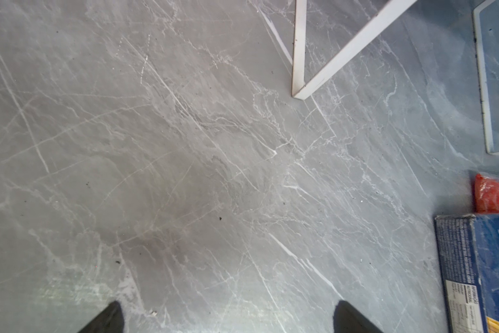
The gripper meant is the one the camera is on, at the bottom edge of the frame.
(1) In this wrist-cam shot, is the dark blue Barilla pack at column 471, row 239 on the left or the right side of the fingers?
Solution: right
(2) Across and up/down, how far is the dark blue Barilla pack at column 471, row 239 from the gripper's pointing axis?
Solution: 231 millimeters right, 43 millimeters down
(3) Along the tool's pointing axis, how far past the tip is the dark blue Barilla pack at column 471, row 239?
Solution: 101 millimeters
